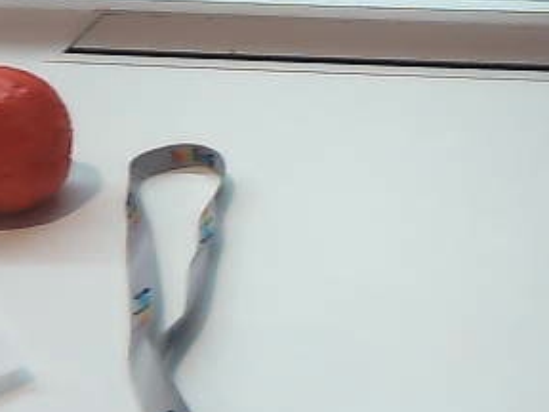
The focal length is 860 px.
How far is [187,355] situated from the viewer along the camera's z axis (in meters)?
0.348

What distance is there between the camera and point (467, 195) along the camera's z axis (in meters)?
0.448

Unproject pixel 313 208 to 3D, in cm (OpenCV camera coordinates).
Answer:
(2.0, 0.1, 44.3)

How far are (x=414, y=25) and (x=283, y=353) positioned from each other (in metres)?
0.410

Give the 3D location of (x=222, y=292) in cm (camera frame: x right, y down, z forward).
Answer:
(-2.3, 3.8, 38.3)

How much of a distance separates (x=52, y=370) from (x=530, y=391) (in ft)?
0.599

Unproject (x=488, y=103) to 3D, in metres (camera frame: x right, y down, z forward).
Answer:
(0.138, -0.066, 0.546)

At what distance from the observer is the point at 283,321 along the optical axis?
364mm

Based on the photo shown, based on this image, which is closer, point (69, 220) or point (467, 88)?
point (69, 220)

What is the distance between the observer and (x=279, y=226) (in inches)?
16.90

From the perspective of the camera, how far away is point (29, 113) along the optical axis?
0.422 metres

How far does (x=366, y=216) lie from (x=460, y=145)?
0.320 ft

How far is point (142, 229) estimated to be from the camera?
16.54 inches

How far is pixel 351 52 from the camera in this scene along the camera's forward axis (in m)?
0.637

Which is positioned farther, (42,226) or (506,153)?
(506,153)

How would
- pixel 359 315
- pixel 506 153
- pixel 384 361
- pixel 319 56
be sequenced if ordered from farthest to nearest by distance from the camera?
pixel 319 56 > pixel 506 153 > pixel 359 315 > pixel 384 361

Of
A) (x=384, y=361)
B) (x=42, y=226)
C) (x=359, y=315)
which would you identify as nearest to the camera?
(x=384, y=361)

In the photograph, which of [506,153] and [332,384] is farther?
[506,153]

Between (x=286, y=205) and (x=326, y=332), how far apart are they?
0.107 meters

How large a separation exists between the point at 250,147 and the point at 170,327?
0.600ft

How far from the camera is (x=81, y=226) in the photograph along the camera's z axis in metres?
0.438

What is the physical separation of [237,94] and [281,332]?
252 mm

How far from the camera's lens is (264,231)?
1.398 feet
